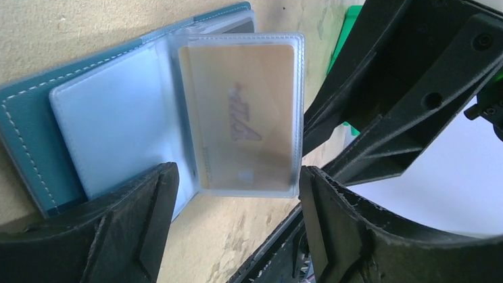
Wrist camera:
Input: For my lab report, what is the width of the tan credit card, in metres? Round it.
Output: 0.05 metres
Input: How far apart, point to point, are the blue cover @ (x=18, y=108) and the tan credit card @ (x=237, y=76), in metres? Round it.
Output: 0.08 metres
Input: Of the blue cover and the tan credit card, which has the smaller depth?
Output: The blue cover
